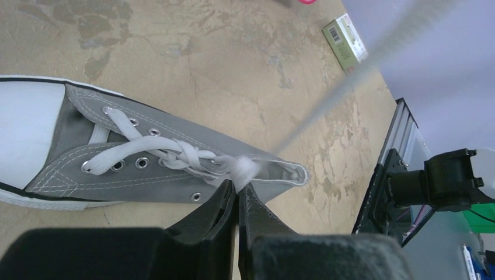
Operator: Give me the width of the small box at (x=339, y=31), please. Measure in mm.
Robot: 59 mm
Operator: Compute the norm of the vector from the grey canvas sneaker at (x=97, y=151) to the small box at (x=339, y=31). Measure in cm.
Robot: 45.9 cm
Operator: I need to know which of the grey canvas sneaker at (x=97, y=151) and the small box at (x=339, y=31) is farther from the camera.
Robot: the small box
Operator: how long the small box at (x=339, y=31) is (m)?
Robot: 0.094 m
